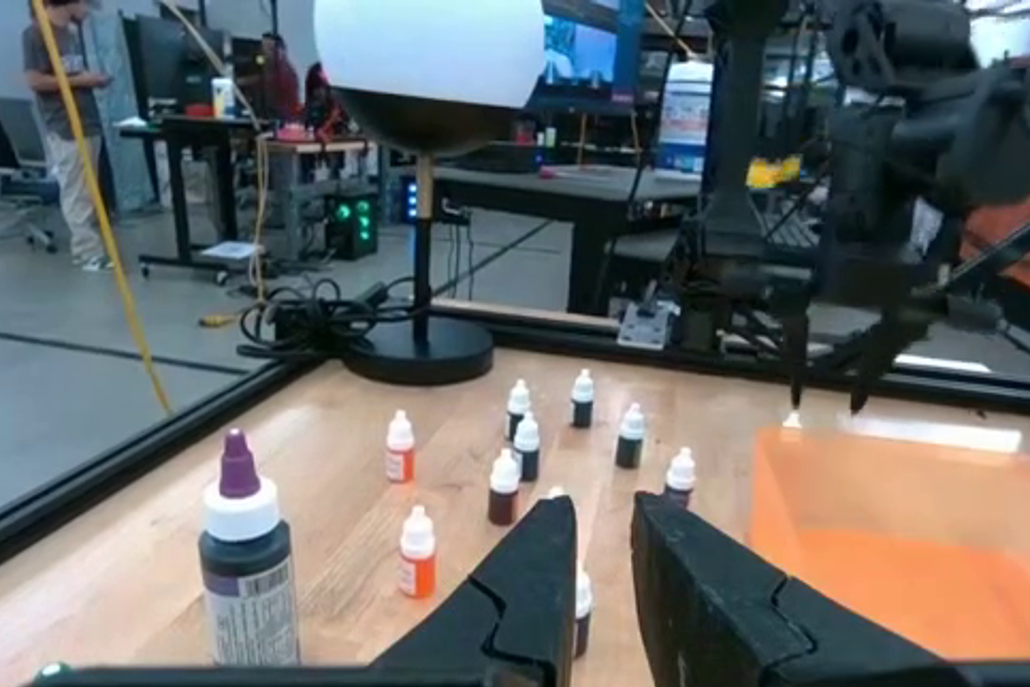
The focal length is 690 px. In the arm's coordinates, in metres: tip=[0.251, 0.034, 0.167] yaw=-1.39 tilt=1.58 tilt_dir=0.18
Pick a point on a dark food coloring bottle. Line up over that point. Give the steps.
Dark food coloring bottle: at (506, 468)
Spot straight below the gripper: below the image
Gap right in the image: about -0.019 m
Gap up in the image: about 0.288 m
Image right, in the arm's axes = (cos(yaw), sin(yaw)) = (cos(-1.39), sin(-1.39)) = (0.180, -0.984)
Image up, in the arm's axes = (-sin(yaw), cos(yaw)) = (0.984, 0.180)
Move = gap right * image right + gap up * image up = -0.019 * (0.180, -0.984) + 0.288 * (0.984, 0.180) = (0.280, 0.071) m
Target = tip + move = (0.251, 0.034) + (0.280, 0.071) = (0.531, 0.105) m
Length of the move = sqrt(0.280^2 + 0.071^2) = 0.289 m
Lined up to begin with (within 0.02 m)? 0.289 >= 0.02, so no
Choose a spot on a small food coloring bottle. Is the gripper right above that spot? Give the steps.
Small food coloring bottle: at (401, 427)
Spot straight below the gripper: below the image
Gap right in the image: about -0.092 m
Gap up in the image: about 0.338 m
Image right, in the arm's axes = (cos(yaw), sin(yaw)) = (cos(-1.39), sin(-1.39)) = (0.180, -0.984)
Image up, in the arm's axes = (-sin(yaw), cos(yaw)) = (0.984, 0.180)
Move = gap right * image right + gap up * image up = -0.092 * (0.180, -0.984) + 0.338 * (0.984, 0.180) = (0.316, 0.151) m
Target = tip + move = (0.251, 0.034) + (0.316, 0.151) = (0.567, 0.185) m
Length of the move = sqrt(0.316^2 + 0.151^2) = 0.350 m
Lined up (within 0.02 m)? 0.350 >= 0.02, so no
